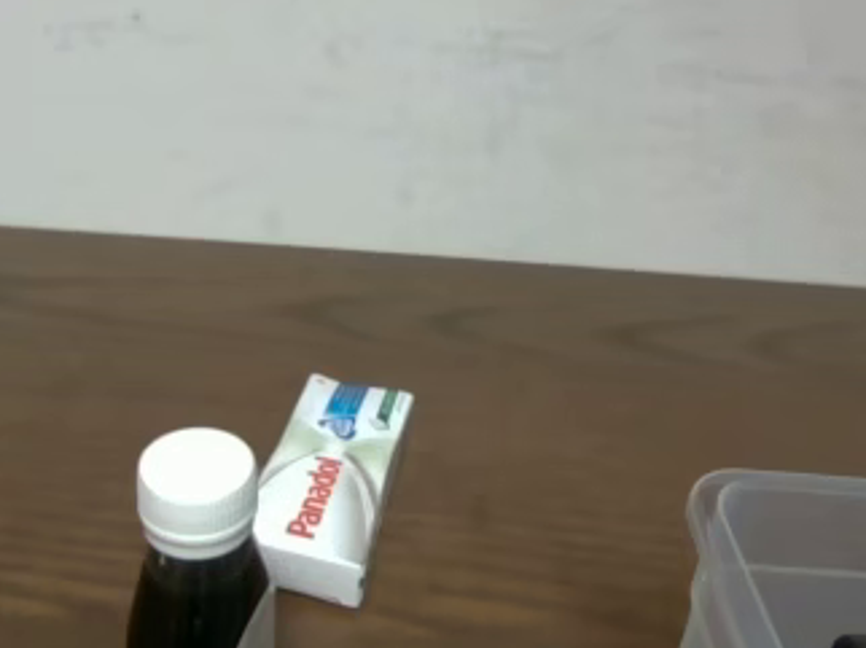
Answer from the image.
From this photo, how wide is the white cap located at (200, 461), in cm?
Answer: 2.9 cm
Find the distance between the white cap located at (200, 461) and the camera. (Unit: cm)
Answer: 22.0 cm
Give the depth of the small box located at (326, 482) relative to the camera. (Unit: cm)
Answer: 34.7 cm
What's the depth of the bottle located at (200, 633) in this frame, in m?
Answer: 0.224 m
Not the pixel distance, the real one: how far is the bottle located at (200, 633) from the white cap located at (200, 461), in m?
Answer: 0.045 m
